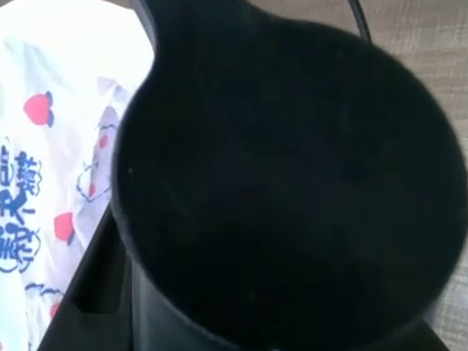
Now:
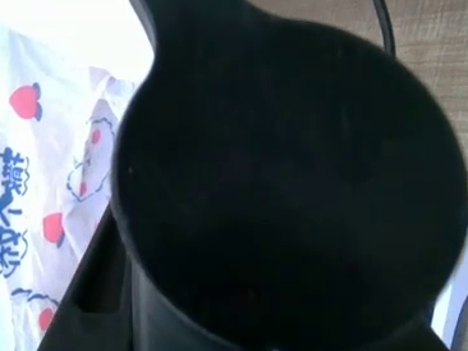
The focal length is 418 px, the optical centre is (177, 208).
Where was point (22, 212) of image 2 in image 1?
[35, 211]
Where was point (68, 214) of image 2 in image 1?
[78, 214]
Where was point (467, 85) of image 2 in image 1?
[438, 93]
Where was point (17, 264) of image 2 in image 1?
[30, 260]
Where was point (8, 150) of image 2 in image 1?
[22, 154]
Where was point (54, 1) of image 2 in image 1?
[68, 18]
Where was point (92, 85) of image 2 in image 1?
[100, 93]
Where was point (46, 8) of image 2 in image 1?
[61, 23]
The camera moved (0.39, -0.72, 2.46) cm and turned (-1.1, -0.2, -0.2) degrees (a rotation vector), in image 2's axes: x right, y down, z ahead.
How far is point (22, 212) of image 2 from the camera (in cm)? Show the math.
Match in image 1: (35, 211)
Lens distortion: small
Corrected for the turn = (35, 211) rotated by (1.1, 0.2, 0.2) degrees = (37, 202)
Parallax in x = 37 - 22 = 15 px
Pixels from centre = 37 - 177 = -140 px
Depth = (focal length * move right - pixels from centre * move ahead) / parallax = (418 * 0.39 - (-140) * 2.46) / 15 = (163.02 - (-344.4)) / 15 = 507.42 / 15 = 33.8 cm
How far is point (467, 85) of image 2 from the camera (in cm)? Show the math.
Match in image 1: (438, 93)
Lens distortion: small
Corrected for the turn = (438, 93) rotated by (1.1, 0.2, 0.2) degrees = (442, 85)
Parallax in x = 442 - 467 = -25 px
Pixels from centre = 442 - 177 = 265 px
Depth = (focal length * move right - pixels from centre * move ahead) / parallax = (418 * 0.39 - 265 * 2.46) / (-25) = (163.02 - 651.9) / (-25) = -488.88 / (-25) = 19.6 cm
